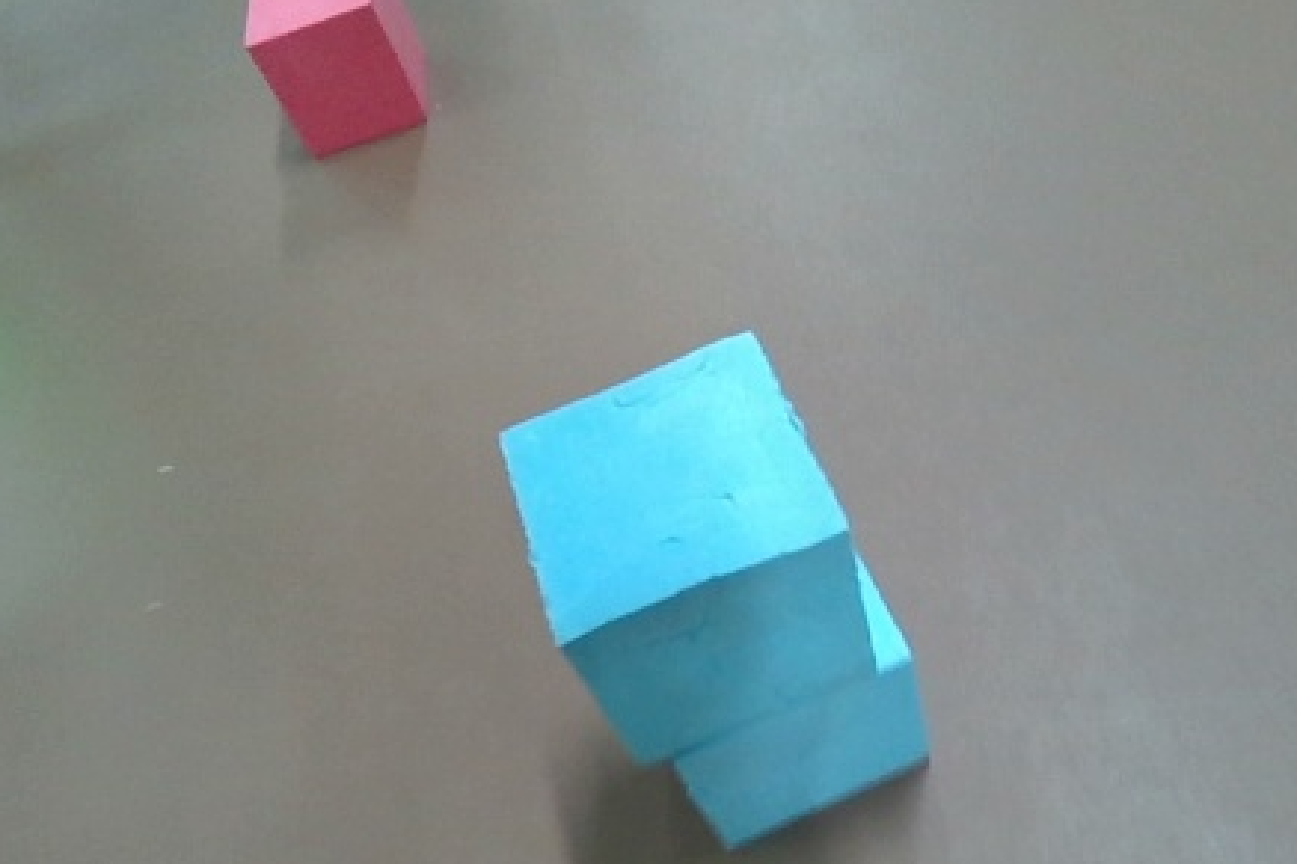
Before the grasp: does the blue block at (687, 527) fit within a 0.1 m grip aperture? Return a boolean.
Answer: True
